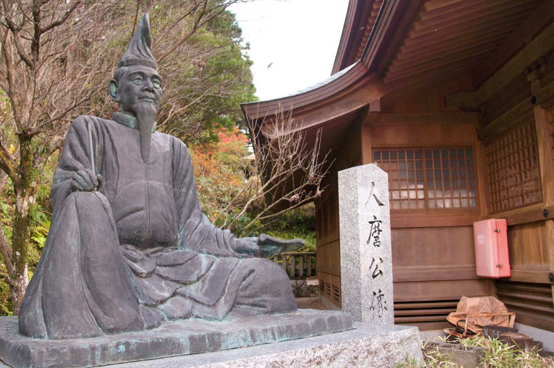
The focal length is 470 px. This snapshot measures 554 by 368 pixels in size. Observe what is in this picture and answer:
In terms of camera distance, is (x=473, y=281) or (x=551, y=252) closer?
(x=551, y=252)

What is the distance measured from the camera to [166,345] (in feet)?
8.84

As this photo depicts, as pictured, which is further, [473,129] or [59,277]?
[473,129]

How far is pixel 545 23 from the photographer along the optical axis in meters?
5.71

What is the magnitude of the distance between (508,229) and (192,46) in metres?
6.63

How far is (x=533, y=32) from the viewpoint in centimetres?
598

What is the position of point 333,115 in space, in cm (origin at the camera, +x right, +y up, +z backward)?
(83, 100, -696)

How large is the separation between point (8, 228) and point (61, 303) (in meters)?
6.94

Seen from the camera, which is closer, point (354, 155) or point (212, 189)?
point (354, 155)

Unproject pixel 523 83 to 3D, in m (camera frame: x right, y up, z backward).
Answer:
(3.41, 1.40, -6.62)

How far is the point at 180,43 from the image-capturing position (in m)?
7.63

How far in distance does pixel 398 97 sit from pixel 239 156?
726 cm

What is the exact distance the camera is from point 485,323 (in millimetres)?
6644

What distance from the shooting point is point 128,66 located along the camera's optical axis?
365 cm

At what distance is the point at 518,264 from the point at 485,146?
191 centimetres

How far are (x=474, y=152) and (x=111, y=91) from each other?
19.5 ft

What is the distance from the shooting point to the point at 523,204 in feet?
21.6

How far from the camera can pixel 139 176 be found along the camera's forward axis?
357 centimetres

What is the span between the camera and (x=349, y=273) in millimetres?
5544

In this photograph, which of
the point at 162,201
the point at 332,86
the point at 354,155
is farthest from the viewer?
the point at 354,155

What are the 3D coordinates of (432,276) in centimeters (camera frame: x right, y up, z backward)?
(237, -141, -727)

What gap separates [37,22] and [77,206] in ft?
10.8

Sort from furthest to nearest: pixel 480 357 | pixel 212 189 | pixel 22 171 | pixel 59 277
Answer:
pixel 212 189 > pixel 22 171 > pixel 480 357 > pixel 59 277
